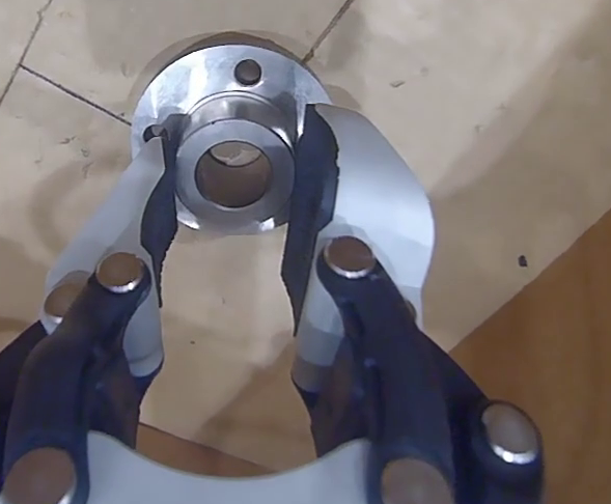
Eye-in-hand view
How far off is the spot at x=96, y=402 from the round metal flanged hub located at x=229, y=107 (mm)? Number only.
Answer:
72
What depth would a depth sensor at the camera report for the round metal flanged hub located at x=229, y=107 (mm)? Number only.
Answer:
117
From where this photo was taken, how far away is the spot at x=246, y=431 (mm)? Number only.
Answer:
210
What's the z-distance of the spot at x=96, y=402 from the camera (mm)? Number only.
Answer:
72
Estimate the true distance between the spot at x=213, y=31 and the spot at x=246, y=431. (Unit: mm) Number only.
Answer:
157
